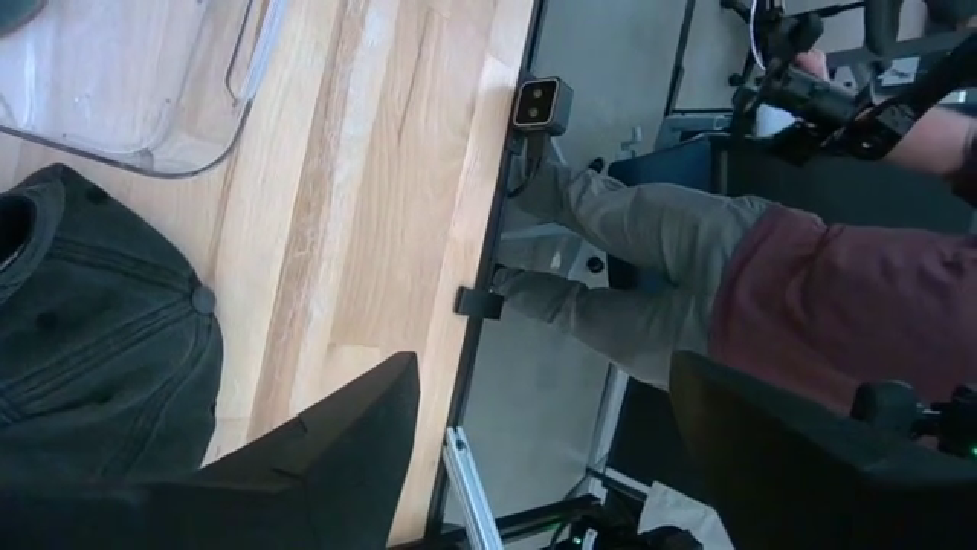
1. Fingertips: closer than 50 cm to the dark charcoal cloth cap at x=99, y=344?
Yes
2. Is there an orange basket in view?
No
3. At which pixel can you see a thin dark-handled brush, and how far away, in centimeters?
Not in the image
